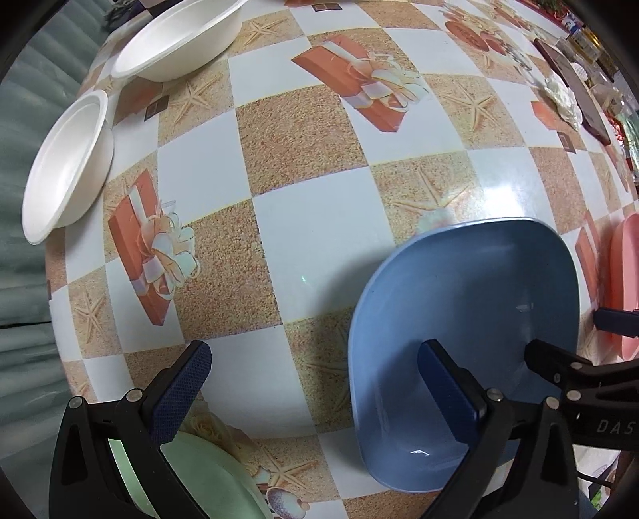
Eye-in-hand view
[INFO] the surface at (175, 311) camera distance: 5 inches
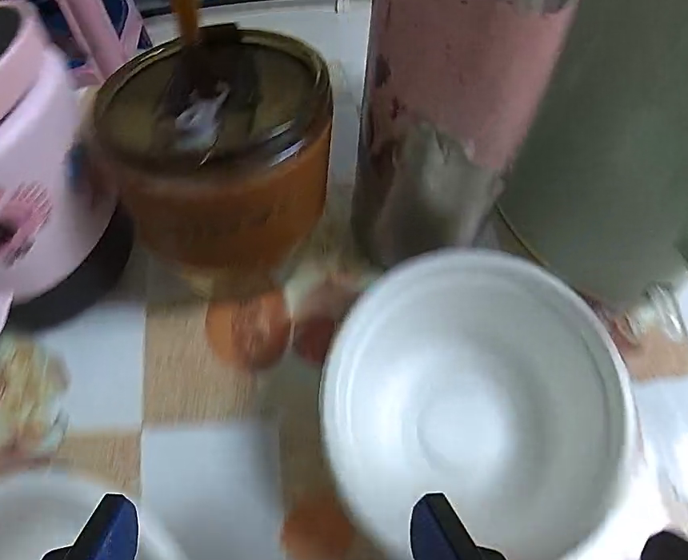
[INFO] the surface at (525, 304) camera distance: 7 inches
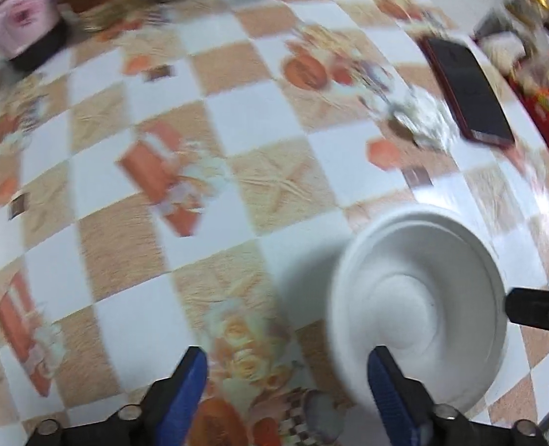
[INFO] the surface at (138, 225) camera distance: 7 inches
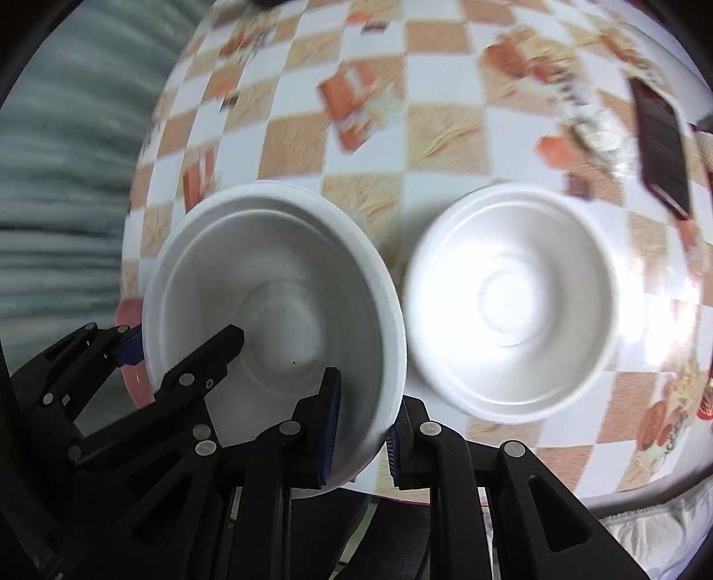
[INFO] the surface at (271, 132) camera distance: 8 inches
